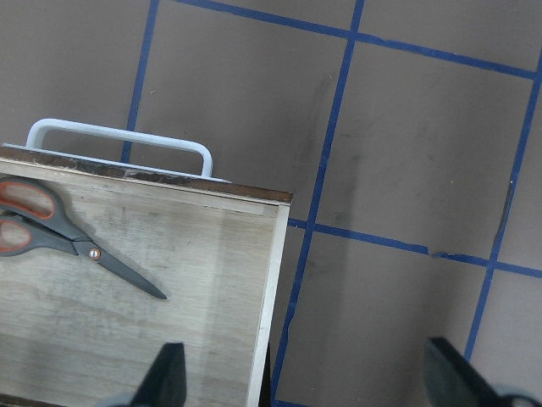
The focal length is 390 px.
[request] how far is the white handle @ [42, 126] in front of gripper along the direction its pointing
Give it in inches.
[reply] That'd be 7.8 in.
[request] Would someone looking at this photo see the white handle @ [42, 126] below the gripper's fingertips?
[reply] No.
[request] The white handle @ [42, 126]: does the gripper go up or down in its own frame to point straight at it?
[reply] The gripper should go up.
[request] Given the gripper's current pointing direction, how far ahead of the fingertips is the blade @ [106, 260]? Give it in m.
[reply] 0.212 m.
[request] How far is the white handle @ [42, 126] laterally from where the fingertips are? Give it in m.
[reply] 0.218 m to the left, approximately.
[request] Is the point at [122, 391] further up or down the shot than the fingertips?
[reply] In the shot, the point at [122, 391] appears further down.
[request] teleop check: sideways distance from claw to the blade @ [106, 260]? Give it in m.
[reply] From here, 0.173 m to the left.
